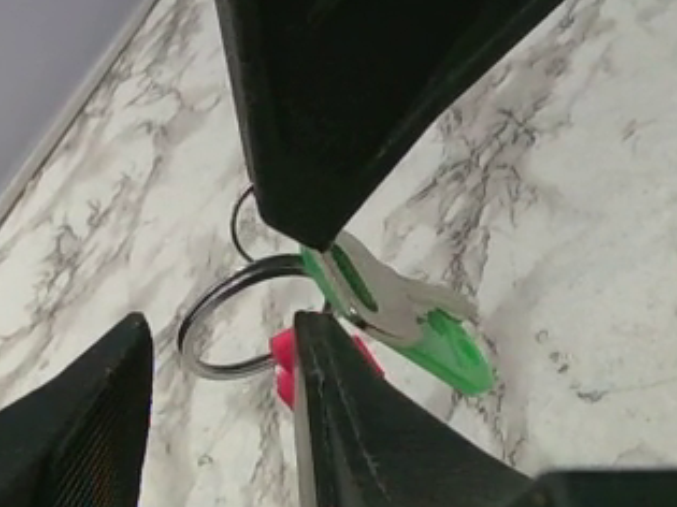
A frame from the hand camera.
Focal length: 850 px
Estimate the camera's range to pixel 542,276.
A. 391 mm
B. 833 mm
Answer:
A
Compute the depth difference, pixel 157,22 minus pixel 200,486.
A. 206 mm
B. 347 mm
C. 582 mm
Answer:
B
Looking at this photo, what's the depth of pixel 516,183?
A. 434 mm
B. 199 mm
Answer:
A
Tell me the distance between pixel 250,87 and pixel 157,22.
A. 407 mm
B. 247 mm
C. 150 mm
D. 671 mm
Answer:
D
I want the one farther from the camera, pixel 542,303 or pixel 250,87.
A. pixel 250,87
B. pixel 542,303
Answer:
B
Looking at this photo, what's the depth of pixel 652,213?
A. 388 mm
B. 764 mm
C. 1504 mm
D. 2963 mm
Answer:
A
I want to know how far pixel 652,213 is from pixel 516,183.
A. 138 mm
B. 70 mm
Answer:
B
